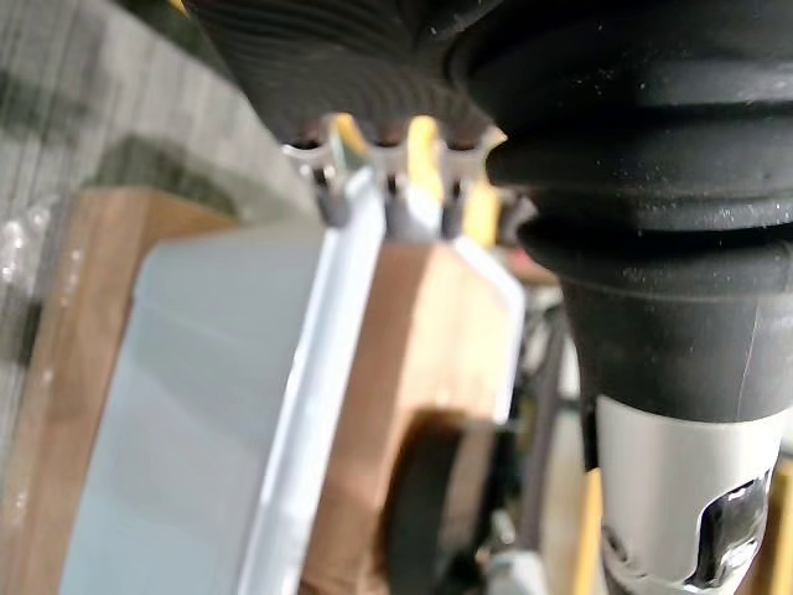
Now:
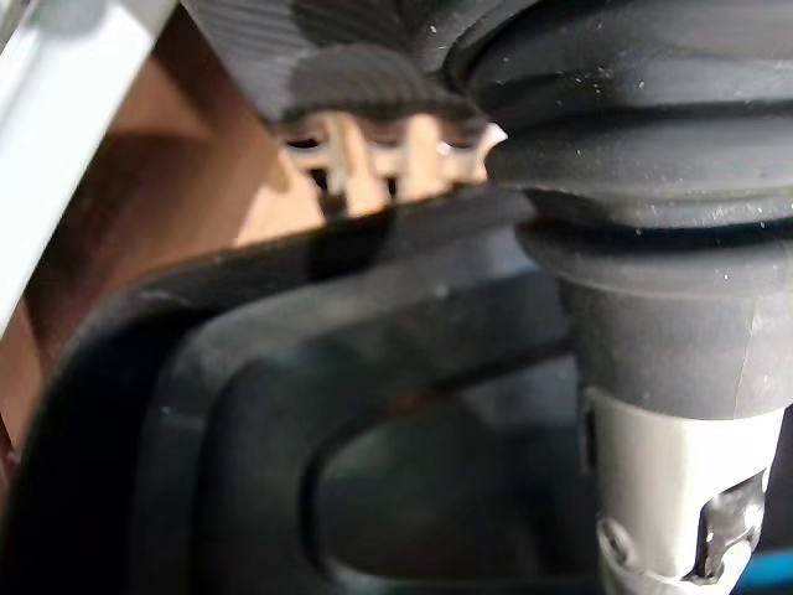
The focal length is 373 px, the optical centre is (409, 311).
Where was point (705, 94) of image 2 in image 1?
on the gripper
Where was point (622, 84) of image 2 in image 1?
on the gripper
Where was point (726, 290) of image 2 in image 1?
on the gripper
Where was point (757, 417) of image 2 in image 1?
on the gripper
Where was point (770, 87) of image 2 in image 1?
on the gripper
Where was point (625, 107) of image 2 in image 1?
on the gripper
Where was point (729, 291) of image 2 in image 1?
on the gripper
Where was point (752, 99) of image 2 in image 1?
on the gripper
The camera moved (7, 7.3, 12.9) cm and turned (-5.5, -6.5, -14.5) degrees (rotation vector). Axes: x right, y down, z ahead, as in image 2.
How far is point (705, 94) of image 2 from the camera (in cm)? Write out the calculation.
In image 1: it moves with the camera, so can't triangulate
Depth by eye ≈ 4.4 cm
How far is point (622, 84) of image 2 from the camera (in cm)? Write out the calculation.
In image 1: it moves with the camera, so can't triangulate
Depth by eye ≈ 4.6 cm
